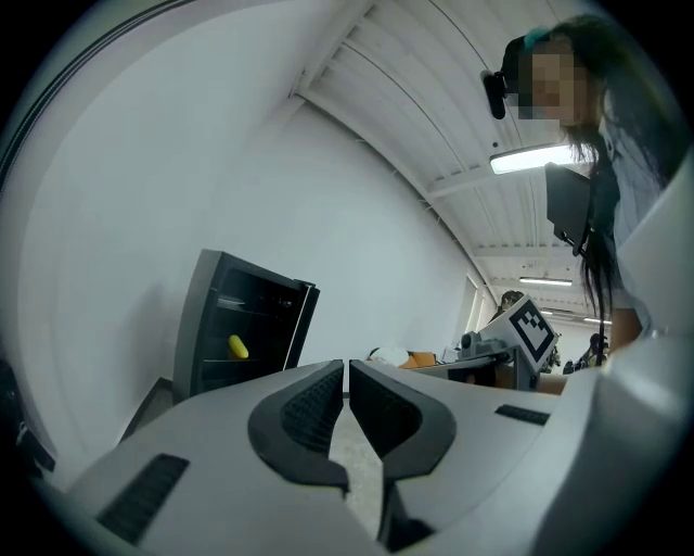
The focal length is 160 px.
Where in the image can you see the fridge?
(195, 327)

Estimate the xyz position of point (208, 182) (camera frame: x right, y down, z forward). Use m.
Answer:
(-0.991, -0.679, 0.860)

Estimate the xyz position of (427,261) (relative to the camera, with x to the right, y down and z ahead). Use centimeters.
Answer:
(115.1, -24.4, 221.5)

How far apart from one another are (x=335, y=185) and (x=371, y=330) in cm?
151.0

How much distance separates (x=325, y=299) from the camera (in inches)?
55.63

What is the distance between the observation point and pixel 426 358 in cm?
204.4

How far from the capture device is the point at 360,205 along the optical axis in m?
1.579

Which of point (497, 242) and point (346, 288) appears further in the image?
point (497, 242)

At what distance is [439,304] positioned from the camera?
8.014 feet

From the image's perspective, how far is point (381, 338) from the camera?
1770mm

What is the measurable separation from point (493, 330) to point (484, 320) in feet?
17.456

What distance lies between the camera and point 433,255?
2.286 m

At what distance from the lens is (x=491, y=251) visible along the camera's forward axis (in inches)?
101.39

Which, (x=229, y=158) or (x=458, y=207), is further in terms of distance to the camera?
(x=458, y=207)

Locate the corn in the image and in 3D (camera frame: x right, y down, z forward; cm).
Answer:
(238, 346), at (-47.2, 29.7, 59.8)

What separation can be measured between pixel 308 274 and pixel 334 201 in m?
0.711

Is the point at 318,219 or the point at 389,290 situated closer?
the point at 318,219

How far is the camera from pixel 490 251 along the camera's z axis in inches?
102.12

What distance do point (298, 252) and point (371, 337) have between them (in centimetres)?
114.5
